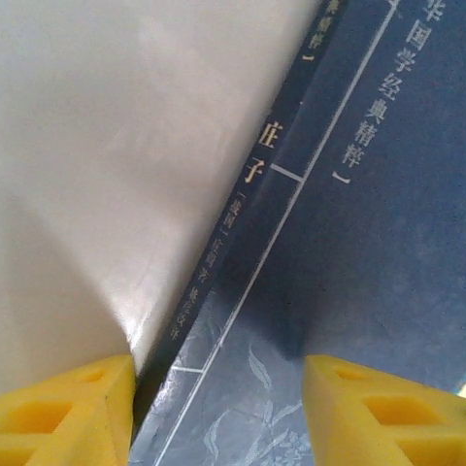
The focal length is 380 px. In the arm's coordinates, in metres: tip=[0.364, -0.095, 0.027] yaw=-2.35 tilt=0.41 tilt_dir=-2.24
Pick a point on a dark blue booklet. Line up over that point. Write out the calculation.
Dark blue booklet: at (365, 245)
Going straight down, the gripper lands at: (220, 374)
Gap right in the picture: about 0.036 m
Gap up in the picture: about 0.029 m
Picture right, in the arm's axes = (cos(yaw), sin(yaw)) = (cos(-2.35), sin(-2.35)) = (-0.703, -0.711)
Picture up, in the arm's axes = (-sin(yaw), cos(yaw)) = (0.711, -0.703)
Move = gap right * picture right + gap up * picture up = 0.036 * (-0.703, -0.711) + 0.029 * (0.711, -0.703) = (-0.005, -0.046) m
Goal = tip + move = (0.364, -0.095) + (-0.005, -0.046) = (0.359, -0.141) m
Length of the move = sqrt((-0.005)^2 + (-0.046)^2) = 0.046 m
Lined up before the move (within 0.02 m)? 0.046 >= 0.02, so no
